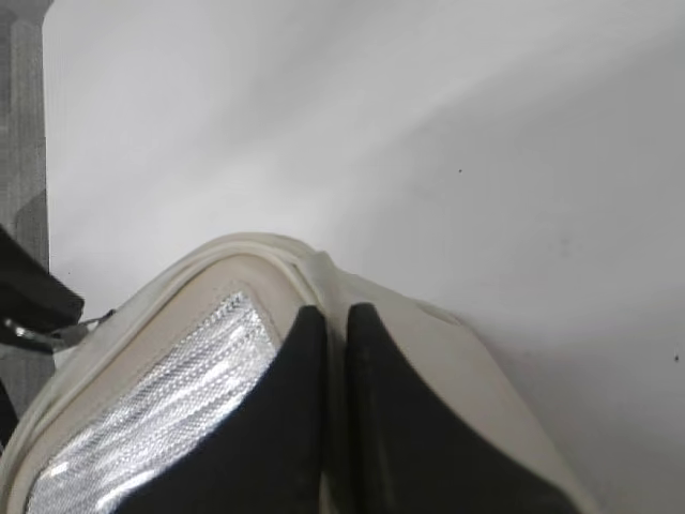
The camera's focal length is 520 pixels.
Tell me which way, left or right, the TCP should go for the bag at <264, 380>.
From what I can see, left.
